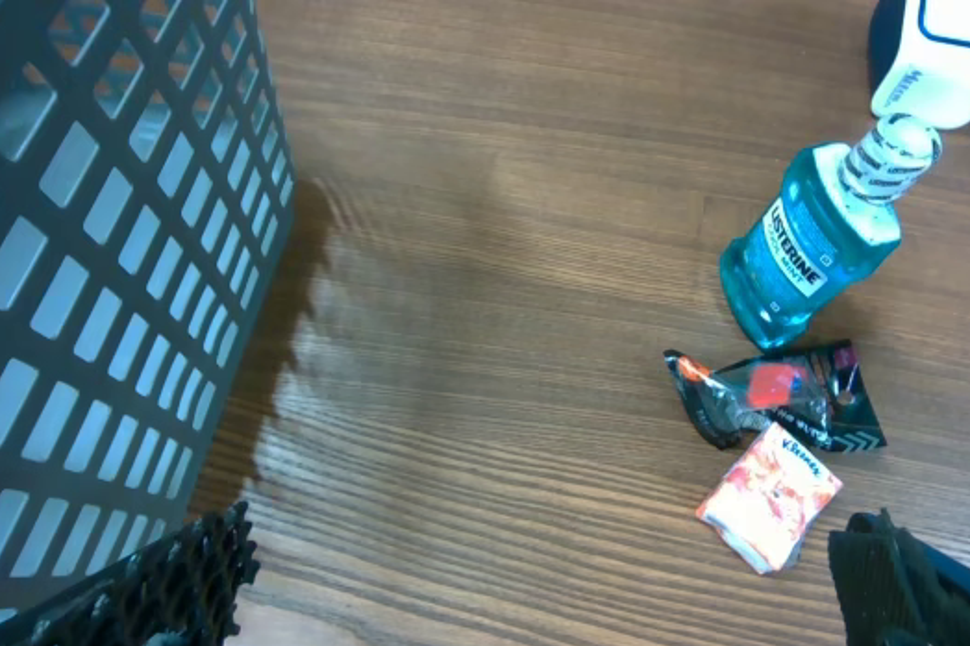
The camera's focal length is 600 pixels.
Tell me the sideways distance I'd have to cover to line up with the mouthwash bottle at pixel <824, 234>. A rough figure will do.
6 inches to the right
How far laterally do the gripper fingers have to travel to be aligned with the packet at pixel <771, 496>? A rough figure will do.
5 inches to the right
Tell me the along-axis distance from the gripper's tips to the mouthwash bottle at pixel <824, 234>. A rough figure will do.
9 inches
From the fingertips, how far forward (along the gripper axis) is the packet at pixel <771, 496>? A rough figure will do.
8 inches
